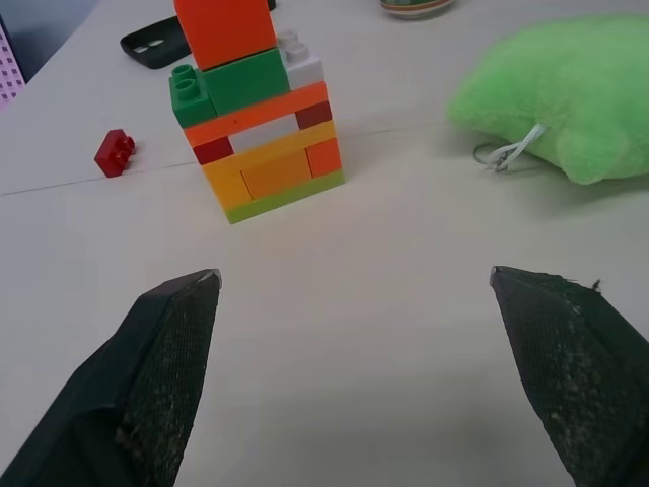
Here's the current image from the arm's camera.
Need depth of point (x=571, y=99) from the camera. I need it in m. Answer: 0.166
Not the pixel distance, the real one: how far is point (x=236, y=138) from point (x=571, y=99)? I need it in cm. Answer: 15.1
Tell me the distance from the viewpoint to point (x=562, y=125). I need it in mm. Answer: 174
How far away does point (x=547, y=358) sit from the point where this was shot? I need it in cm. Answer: 7.8
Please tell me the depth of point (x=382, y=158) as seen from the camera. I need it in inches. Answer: 9.5
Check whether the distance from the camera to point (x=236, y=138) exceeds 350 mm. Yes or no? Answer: no
